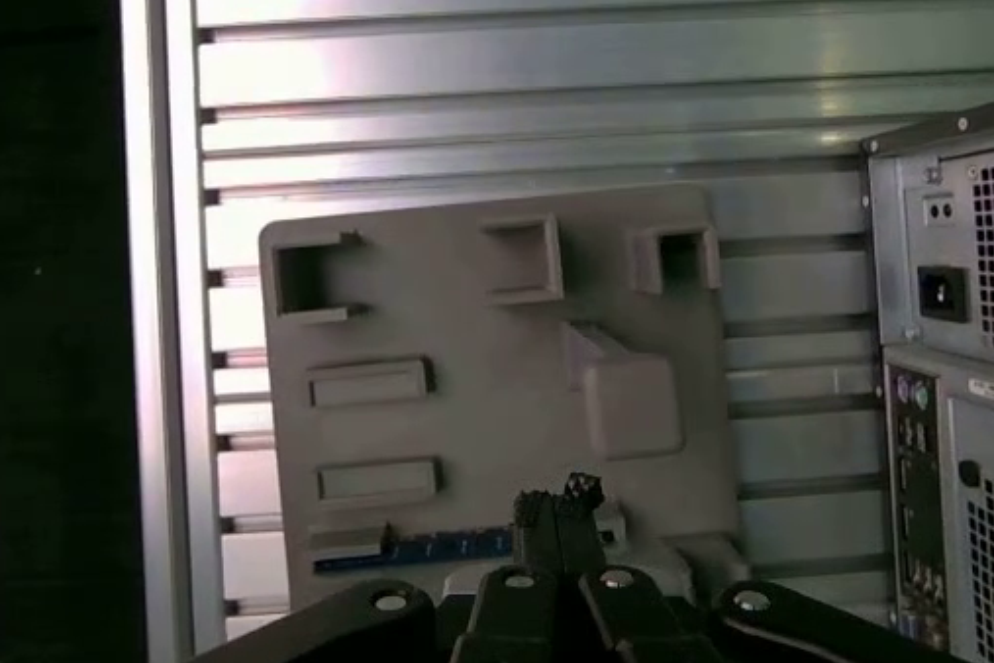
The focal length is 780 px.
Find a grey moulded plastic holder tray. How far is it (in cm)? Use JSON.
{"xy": [471, 332], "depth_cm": 37.2}
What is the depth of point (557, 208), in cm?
37.6
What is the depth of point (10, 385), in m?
1.191
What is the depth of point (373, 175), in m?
0.380
